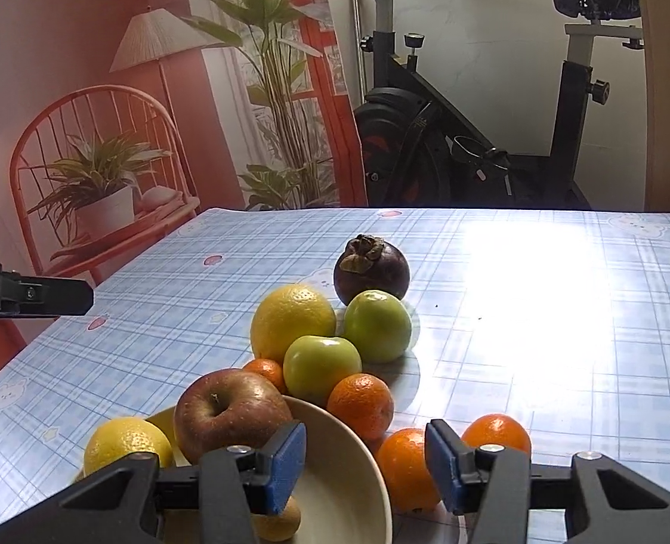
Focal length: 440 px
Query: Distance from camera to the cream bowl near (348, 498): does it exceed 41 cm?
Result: no
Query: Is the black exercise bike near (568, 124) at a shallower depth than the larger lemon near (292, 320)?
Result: no
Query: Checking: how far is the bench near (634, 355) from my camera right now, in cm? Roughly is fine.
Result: 24
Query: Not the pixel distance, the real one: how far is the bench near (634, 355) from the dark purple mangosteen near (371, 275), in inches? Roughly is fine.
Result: 8
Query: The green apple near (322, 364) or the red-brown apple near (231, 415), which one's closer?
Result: red-brown apple
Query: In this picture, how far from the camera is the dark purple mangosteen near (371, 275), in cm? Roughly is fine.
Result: 33
